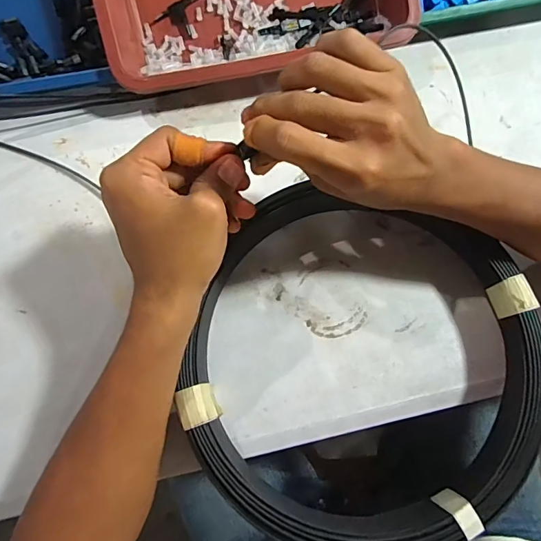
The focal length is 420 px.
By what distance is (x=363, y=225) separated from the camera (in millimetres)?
361

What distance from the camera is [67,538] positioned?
26.0 cm

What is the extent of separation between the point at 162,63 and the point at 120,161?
0.194m

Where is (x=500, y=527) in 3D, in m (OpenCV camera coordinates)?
(0.234, 0.260, 0.434)

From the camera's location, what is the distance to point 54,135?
38.4 centimetres

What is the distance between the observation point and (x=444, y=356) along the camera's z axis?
332 mm

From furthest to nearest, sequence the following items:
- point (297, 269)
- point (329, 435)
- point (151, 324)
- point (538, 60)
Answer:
point (538, 60)
point (297, 269)
point (329, 435)
point (151, 324)

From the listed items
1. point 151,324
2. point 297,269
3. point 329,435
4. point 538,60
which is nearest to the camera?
point 151,324

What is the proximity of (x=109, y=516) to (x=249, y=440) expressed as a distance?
0.101m

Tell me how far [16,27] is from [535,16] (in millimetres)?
502

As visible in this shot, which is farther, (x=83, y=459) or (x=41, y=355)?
(x=41, y=355)

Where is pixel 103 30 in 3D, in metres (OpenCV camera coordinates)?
(-0.136, -0.195, 0.343)

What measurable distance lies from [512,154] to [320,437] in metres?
0.299

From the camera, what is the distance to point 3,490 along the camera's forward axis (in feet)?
1.053

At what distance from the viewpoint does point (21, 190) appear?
1.223 ft

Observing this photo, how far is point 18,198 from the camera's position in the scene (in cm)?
37.1

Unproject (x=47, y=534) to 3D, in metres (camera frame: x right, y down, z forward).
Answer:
(-0.128, 0.152, 0.258)

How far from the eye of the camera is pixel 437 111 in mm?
387

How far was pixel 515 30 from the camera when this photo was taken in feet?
1.310

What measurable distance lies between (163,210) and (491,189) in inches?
8.14

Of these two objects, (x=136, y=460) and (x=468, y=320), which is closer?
(x=136, y=460)

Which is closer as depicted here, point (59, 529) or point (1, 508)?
point (59, 529)

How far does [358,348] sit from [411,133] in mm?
175
